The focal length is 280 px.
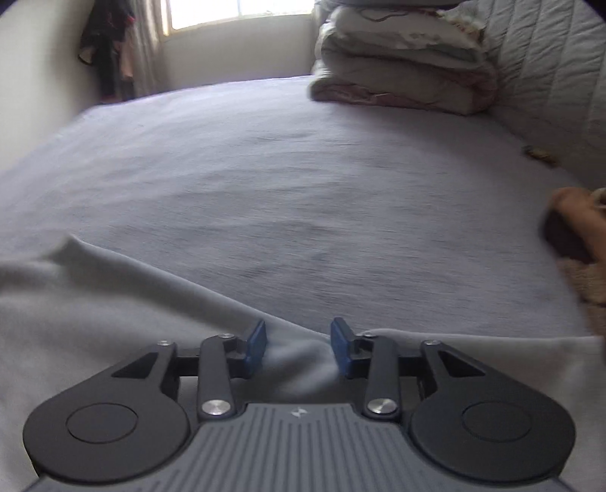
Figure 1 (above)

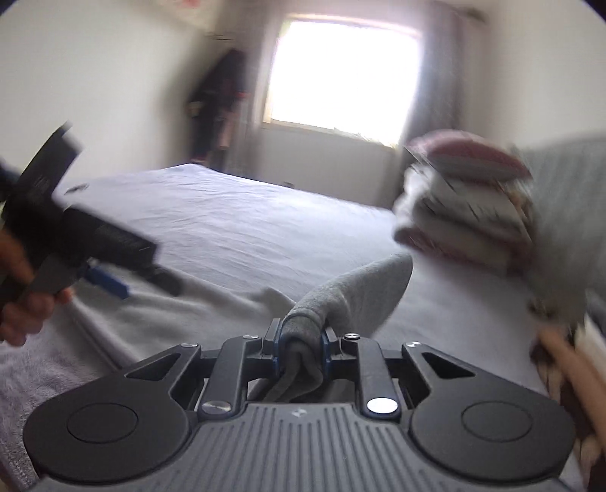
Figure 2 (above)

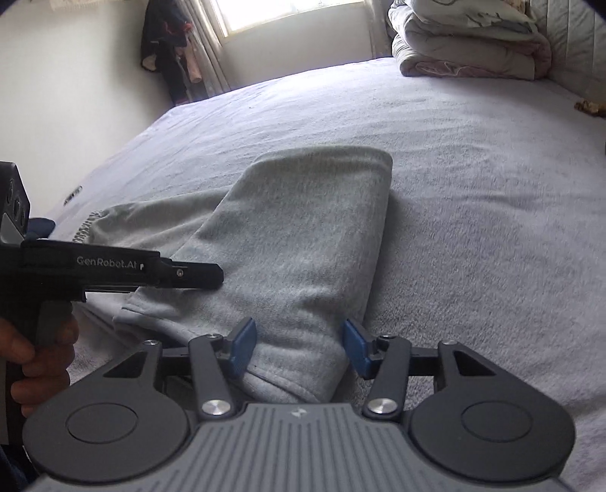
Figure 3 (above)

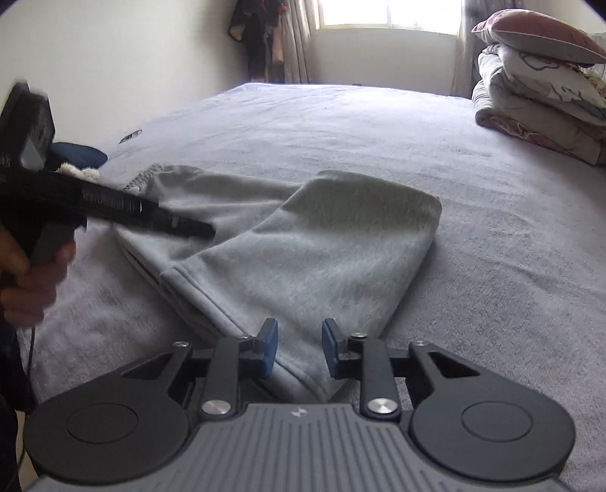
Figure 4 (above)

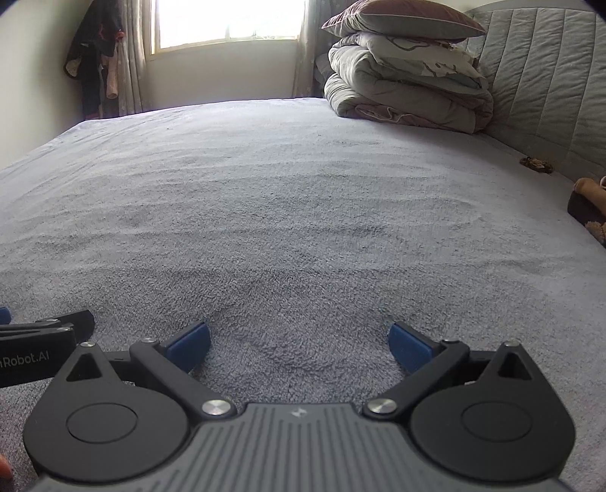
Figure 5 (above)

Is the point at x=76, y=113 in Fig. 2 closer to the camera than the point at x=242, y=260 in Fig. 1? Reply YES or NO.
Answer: NO.
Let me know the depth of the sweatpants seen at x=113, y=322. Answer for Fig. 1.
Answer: 16.3 cm.
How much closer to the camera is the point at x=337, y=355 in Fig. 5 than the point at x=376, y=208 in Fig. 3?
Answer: 8.7 cm.
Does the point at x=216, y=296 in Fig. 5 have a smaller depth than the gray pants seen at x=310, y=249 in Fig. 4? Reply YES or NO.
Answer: YES.
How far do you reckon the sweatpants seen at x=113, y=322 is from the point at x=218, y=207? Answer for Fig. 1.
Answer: 16.4 cm.
